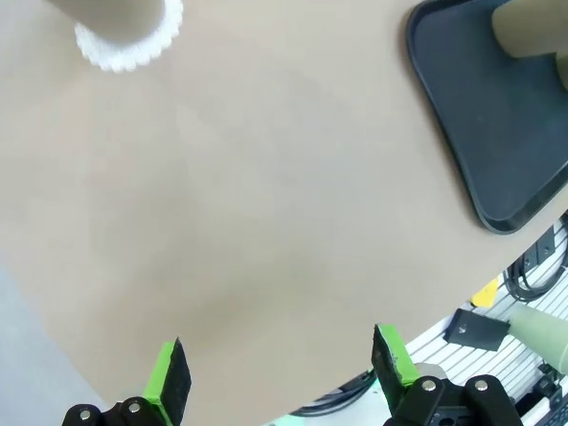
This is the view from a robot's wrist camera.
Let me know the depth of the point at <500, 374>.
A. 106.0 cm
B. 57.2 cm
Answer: B
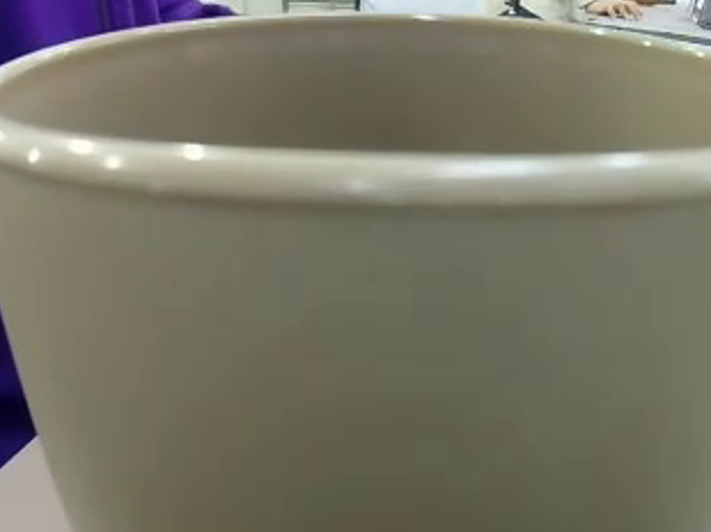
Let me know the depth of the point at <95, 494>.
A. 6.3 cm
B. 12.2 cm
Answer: A
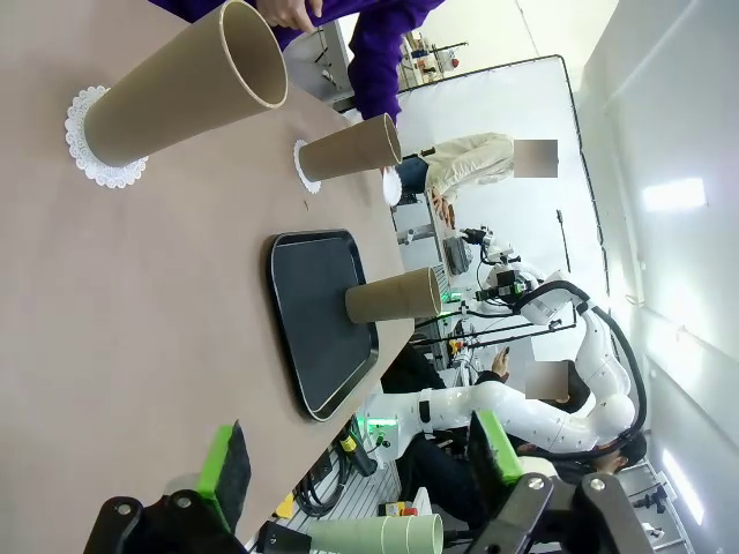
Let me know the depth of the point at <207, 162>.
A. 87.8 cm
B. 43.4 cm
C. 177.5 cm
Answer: B
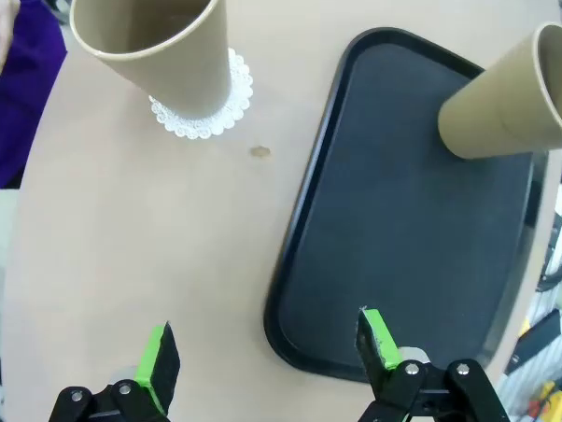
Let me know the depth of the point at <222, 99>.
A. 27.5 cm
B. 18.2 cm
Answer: A
